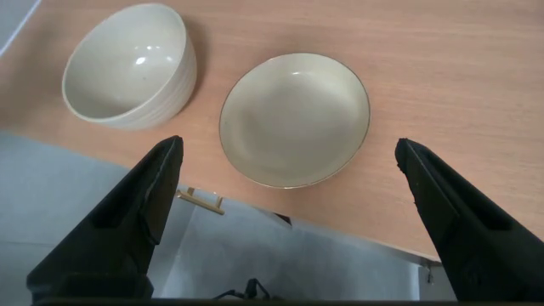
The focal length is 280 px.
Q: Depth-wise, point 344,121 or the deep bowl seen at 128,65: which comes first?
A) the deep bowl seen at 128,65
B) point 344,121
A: B
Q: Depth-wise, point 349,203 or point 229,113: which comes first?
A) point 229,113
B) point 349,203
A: B
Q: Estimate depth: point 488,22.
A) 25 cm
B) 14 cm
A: A
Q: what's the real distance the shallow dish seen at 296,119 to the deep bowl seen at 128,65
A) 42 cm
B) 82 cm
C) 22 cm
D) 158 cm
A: C
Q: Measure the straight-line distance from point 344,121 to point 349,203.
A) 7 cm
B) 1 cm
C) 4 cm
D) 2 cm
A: A
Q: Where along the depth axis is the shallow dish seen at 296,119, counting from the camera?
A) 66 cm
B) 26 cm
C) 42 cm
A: B
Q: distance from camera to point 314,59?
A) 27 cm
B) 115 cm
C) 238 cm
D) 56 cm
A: A
